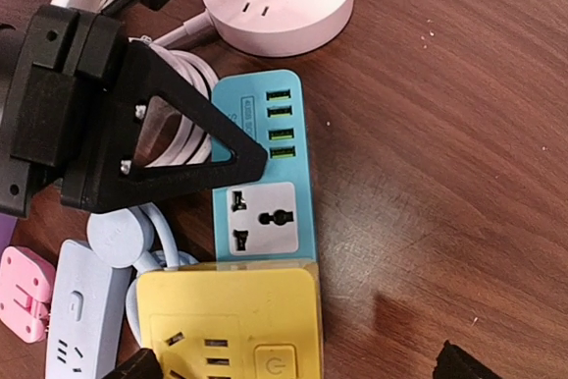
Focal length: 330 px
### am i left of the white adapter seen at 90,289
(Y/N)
N.

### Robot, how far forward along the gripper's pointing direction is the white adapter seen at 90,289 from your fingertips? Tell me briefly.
About 6.5 centimetres, forward only.

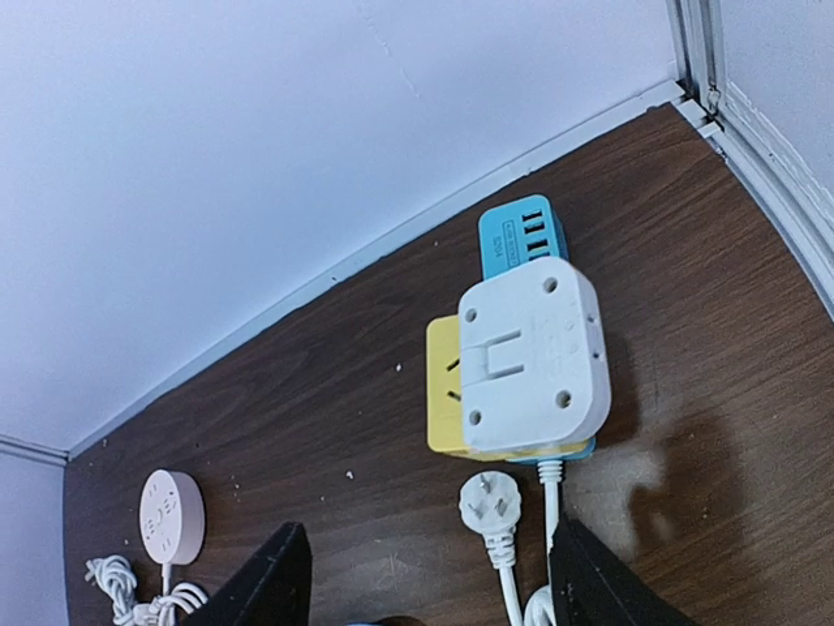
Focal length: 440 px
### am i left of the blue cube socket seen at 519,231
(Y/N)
Y.

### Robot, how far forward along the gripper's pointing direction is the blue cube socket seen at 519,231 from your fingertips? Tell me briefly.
About 19.8 centimetres, forward only.

